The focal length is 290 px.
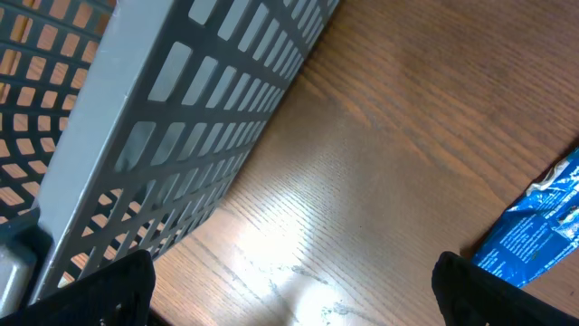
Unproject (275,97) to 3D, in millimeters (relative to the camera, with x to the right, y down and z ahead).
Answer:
(-17, -69, 306)

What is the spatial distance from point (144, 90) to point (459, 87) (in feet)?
0.99

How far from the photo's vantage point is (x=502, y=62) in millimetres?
288

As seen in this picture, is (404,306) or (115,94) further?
(404,306)

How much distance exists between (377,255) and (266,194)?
15.0 centimetres

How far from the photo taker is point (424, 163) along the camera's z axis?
0.32 m

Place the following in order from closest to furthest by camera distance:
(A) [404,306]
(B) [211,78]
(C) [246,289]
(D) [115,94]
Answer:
(D) [115,94] → (B) [211,78] → (A) [404,306] → (C) [246,289]

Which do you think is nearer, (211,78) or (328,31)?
(211,78)

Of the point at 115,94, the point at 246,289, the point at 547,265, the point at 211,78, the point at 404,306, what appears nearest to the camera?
the point at 115,94

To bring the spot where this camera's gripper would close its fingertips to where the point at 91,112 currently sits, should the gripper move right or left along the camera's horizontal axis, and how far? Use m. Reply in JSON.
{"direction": "left", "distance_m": 0.067}

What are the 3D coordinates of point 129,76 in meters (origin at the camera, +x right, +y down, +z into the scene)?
(-0.053, -0.029, 0.096)

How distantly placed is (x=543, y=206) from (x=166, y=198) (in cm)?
33.4

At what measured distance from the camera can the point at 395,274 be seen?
13.13 inches

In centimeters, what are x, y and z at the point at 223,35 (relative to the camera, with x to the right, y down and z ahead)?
(-3.1, -5.8, 13.4)

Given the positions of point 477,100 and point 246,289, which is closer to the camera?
point 477,100

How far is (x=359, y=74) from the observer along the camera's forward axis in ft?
1.06

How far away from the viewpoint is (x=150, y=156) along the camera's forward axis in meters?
0.14

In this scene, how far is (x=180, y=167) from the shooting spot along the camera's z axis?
0.599ft

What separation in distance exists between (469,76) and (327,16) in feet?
0.52

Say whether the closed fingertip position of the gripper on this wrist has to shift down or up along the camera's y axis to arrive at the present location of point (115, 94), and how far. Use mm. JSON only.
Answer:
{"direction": "up", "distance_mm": 57}

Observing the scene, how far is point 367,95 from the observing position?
32.4 cm

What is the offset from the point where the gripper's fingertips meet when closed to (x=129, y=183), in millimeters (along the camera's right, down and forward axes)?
(-75, -24, 41)

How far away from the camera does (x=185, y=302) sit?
41.0 centimetres

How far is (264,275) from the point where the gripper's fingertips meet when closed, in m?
0.30

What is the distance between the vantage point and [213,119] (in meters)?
0.18

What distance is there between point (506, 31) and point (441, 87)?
0.08 m

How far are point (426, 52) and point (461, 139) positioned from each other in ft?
0.32
